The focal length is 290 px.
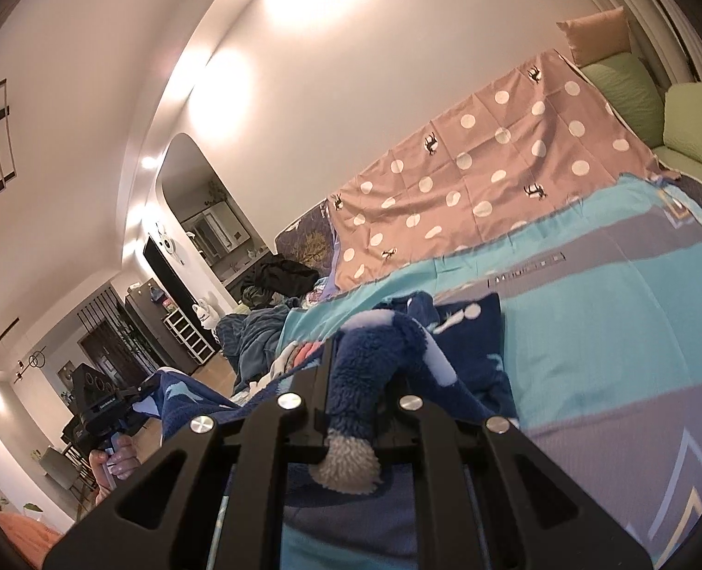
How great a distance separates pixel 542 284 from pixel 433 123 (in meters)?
1.01

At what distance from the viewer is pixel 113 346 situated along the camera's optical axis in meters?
3.81

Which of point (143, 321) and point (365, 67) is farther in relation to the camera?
point (143, 321)

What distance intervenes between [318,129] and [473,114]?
0.87m

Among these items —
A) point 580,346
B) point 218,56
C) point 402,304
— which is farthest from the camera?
point 218,56

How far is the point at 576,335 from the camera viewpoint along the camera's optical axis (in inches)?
10.73

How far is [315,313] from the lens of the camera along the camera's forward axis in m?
1.12

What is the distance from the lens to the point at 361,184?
1377mm

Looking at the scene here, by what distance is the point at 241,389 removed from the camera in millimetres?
1135

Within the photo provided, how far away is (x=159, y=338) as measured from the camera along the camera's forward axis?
3.69m

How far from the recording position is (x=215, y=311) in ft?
10.59

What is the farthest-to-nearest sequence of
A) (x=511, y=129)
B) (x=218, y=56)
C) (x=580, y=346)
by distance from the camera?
(x=218, y=56) > (x=511, y=129) > (x=580, y=346)

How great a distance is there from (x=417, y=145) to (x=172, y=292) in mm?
4108

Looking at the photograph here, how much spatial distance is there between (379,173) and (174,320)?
4039 mm

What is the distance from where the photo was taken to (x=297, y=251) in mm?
1684

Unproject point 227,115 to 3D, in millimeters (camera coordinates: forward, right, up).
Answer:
(1660, -898, 1225)

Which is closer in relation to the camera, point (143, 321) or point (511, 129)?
point (511, 129)

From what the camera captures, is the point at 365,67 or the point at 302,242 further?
the point at 302,242

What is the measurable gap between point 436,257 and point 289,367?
569 mm

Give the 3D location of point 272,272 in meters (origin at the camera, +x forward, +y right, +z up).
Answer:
(1.528, -0.435, 0.070)

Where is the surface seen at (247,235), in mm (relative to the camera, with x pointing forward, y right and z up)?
(4089, -1575, 740)

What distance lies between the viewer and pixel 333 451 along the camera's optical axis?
6.8cm

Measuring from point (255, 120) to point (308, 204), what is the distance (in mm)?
705
